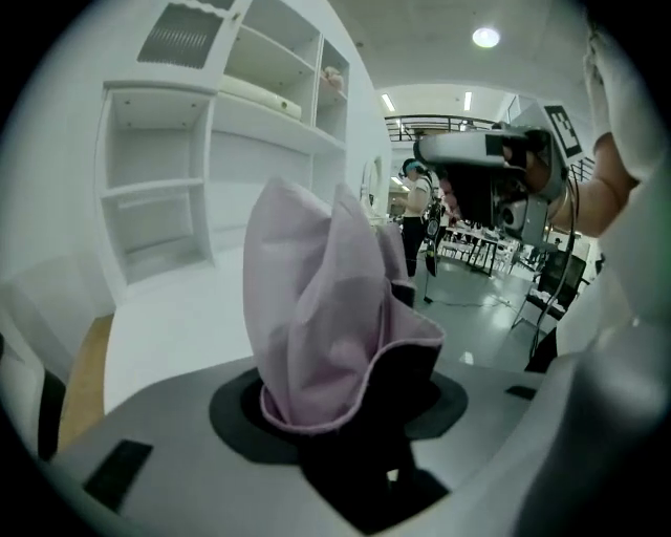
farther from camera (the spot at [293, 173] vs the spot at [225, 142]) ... the spot at [293, 173]
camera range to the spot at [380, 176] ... 69 inches
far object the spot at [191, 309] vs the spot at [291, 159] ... the spot at [291, 159]
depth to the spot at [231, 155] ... 20 inches
